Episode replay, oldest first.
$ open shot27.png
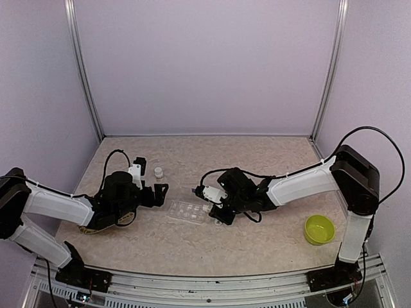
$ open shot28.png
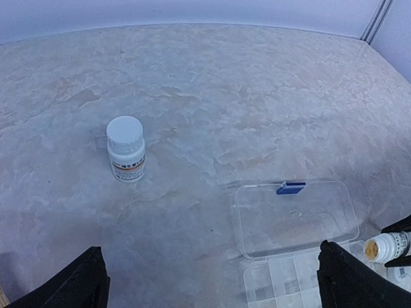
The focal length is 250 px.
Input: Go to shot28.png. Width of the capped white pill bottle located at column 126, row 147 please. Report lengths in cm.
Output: 3.1
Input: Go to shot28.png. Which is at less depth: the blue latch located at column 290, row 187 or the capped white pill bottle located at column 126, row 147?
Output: capped white pill bottle
